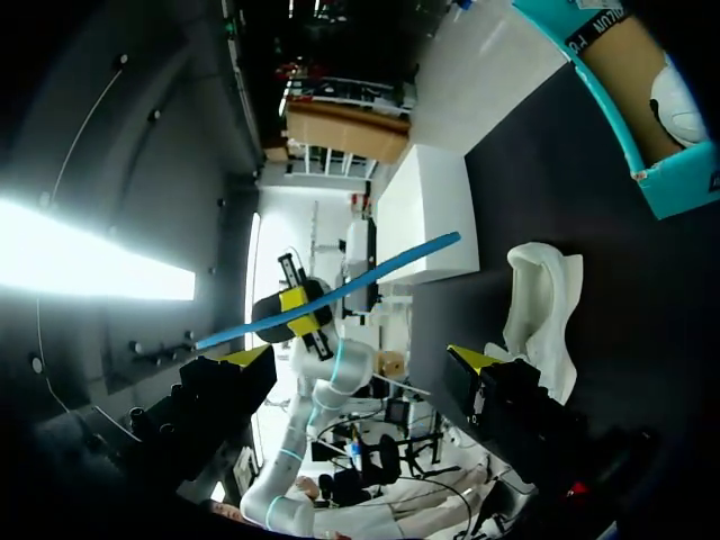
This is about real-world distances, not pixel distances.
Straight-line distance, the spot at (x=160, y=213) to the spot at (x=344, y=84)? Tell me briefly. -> Around 3.09 m.
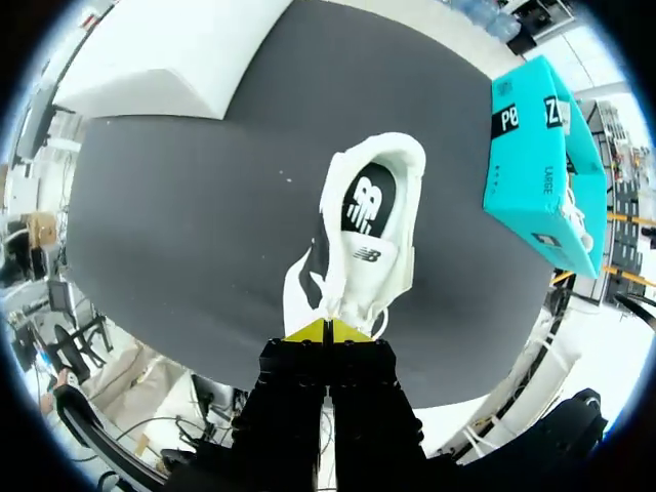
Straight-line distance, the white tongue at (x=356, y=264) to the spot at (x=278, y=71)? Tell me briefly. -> Around 0.27 m.
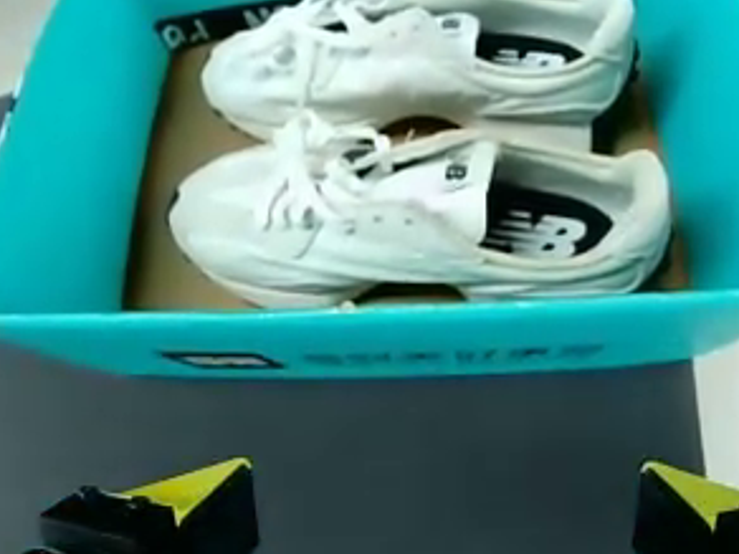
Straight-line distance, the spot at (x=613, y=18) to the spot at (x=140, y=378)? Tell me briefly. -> Around 0.38 m.
